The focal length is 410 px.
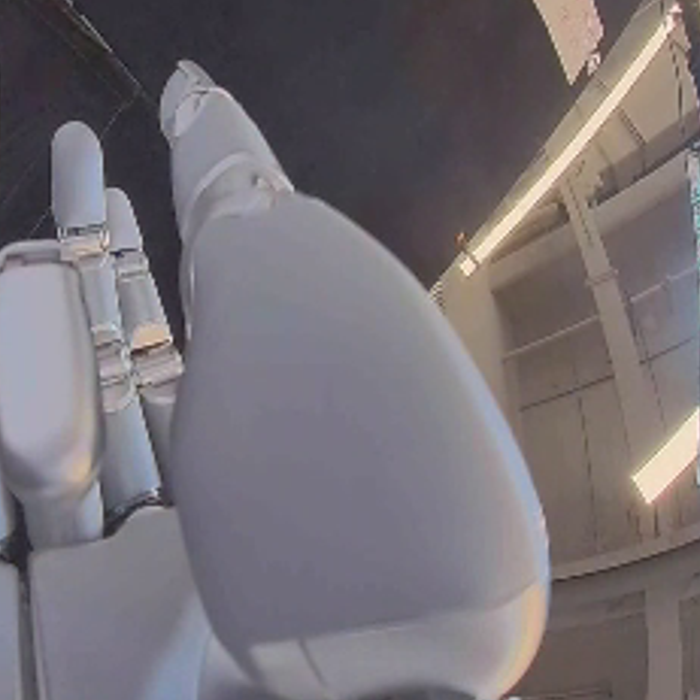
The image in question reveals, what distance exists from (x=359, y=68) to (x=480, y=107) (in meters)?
0.366

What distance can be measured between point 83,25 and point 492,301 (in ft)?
11.549

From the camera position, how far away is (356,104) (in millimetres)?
957

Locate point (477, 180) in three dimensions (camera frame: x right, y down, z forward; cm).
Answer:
(38.4, -37.7, 114.5)

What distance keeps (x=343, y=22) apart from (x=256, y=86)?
25.0 centimetres

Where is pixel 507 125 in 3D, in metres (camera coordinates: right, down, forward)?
(0.480, -0.491, 1.095)

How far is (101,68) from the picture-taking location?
72.3cm

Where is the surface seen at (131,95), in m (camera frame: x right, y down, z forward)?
(-0.505, -0.481, 0.788)

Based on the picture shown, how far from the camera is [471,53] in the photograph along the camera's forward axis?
96.6 centimetres

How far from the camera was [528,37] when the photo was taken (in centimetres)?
99.3

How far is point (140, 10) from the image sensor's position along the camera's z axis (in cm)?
68.3

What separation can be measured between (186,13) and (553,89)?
1058 millimetres

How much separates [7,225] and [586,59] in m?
1.598

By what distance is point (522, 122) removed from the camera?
110.5 centimetres

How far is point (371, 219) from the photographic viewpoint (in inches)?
43.54

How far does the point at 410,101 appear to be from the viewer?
98.6 cm

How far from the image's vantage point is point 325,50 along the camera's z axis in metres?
0.872
